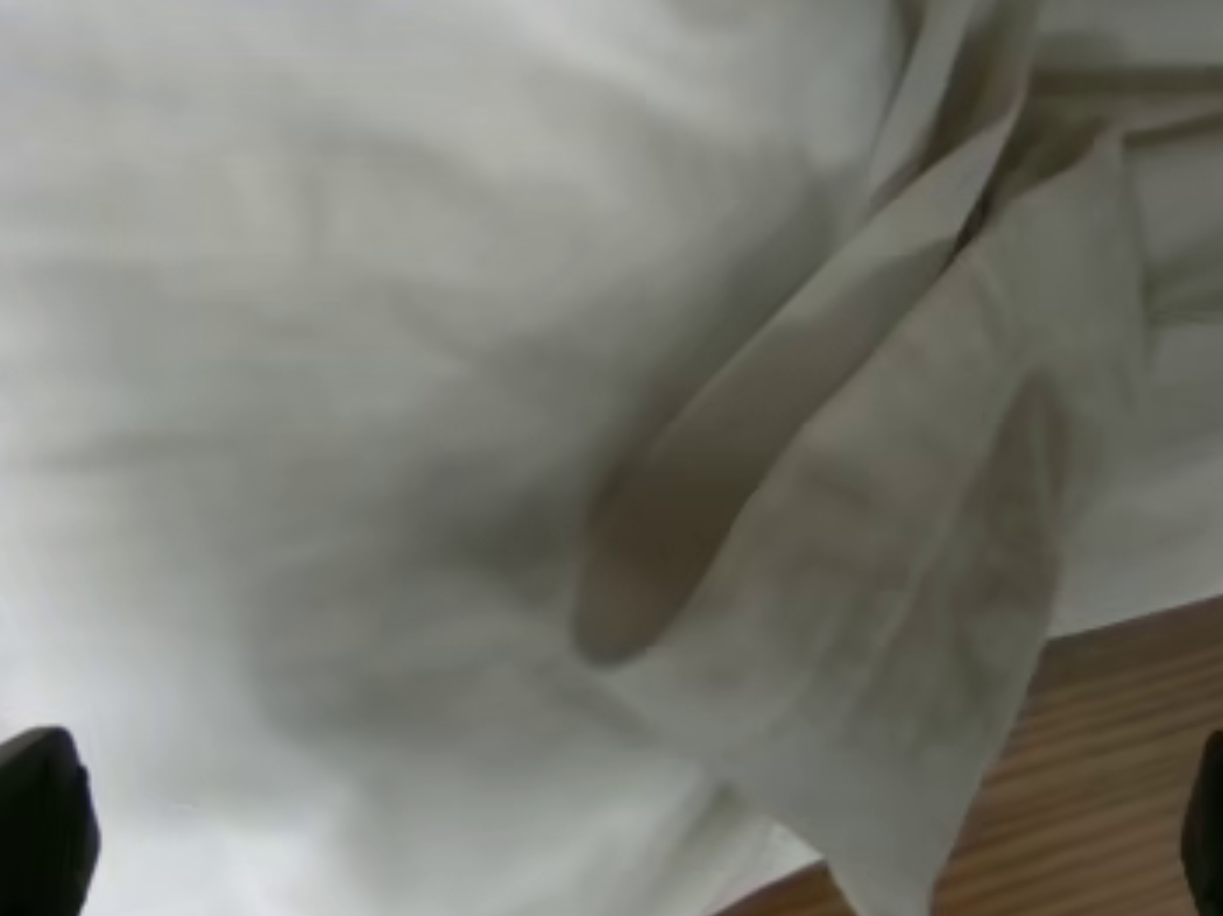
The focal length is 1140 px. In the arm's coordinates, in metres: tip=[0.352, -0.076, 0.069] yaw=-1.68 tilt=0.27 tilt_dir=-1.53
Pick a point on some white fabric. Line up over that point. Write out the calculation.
White fabric: pixel (302, 159)
Spot straight below the gripper: (533, 504)
Error right in the image ≈ -0.022 m
Error up in the image ≈ 0.043 m
Image right, in the arm's axes = (cos(yaw), sin(yaw)) = (cos(-1.68), sin(-1.68)) = (-0.109, -0.994)
Image up, in the arm's axes = (-sin(yaw), cos(yaw)) = (0.994, -0.109)
Move = error right × image right + error up × image up = -0.022 × (-0.109, -0.994) + 0.043 × (0.994, -0.109) = (0.045, 0.017) m
Goal = tip + move = (0.352, -0.076) + (0.045, 0.017) = (0.397, -0.059) m
Length of the move = √(0.045² + 0.017²) = 0.048 m
Already lined up (within 0.02 m)? 0.048 ≥ 0.02, so no
